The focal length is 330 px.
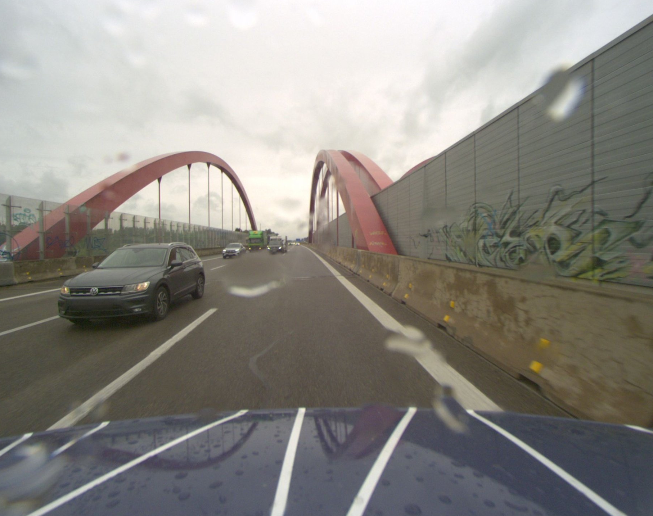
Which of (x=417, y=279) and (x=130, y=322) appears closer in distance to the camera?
(x=130, y=322)

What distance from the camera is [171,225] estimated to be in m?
33.8

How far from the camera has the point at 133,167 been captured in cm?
2873

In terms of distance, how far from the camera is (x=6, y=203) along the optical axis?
47.1 ft

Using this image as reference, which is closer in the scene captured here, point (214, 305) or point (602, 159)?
point (602, 159)

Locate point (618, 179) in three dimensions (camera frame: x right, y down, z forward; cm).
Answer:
(465, -127, 560)

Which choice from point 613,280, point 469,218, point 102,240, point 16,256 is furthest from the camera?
point 102,240

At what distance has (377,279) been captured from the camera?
34.7ft

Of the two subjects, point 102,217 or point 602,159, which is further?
point 102,217

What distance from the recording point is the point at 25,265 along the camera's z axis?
14.1m

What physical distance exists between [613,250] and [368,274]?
7.11 m

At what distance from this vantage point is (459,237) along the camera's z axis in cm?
1117

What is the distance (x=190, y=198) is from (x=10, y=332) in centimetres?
4053

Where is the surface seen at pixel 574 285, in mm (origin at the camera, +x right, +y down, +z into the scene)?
(4692, 513, 6697)

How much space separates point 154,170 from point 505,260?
3218 centimetres

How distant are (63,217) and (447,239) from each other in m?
21.7

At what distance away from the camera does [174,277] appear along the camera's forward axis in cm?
726

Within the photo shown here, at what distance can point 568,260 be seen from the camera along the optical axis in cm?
672

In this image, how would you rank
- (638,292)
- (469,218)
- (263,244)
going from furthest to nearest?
(263,244) > (469,218) > (638,292)

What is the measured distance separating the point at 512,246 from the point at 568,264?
5.85 ft

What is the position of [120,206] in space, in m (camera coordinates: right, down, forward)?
(-16.65, -4.15, 24.87)

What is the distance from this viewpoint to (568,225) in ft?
22.0

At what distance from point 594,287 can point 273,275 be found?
1221cm
